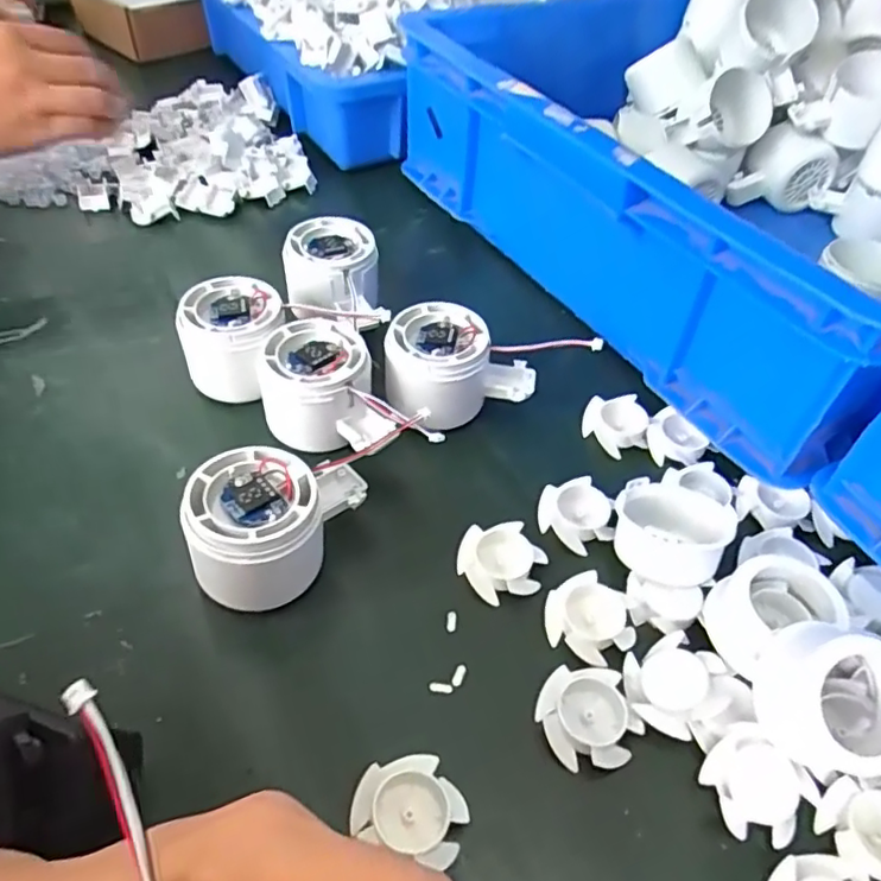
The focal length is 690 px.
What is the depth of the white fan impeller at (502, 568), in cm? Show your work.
Opposite edges: (456, 562), (548, 562)
Actual span ≈ 4.4 cm
Span in the image = 548 - 456 = 92 px
Distance = focal length × actual span / span in the image = 690 × 4.4 / 92 = 33.0 cm
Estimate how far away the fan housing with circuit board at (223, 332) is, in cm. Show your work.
Opposite edges: (230, 276), (230, 404)
Actual span ≈ 7.5 cm
Span in the image = 404 - 276 = 128 px
Distance = focal length × actual span / span in the image = 690 × 7.5 / 128 = 40.4 cm
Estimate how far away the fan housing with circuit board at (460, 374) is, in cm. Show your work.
Opposite edges: (384, 371), (536, 372)
Actual span ≈ 8.7 cm
Span in the image = √((536 - 384)² + (372 - 371)²) = 152 px
Distance = focal length × actual span / span in the image = 690 × 8.7 / 152 = 39.5 cm
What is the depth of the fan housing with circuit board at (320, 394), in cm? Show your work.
Opposite edges: (314, 317), (314, 453)
Actual span ≈ 7.4 cm
Span in the image = 453 - 317 = 136 px
Distance = focal length × actual span / span in the image = 690 × 7.4 / 136 = 37.5 cm
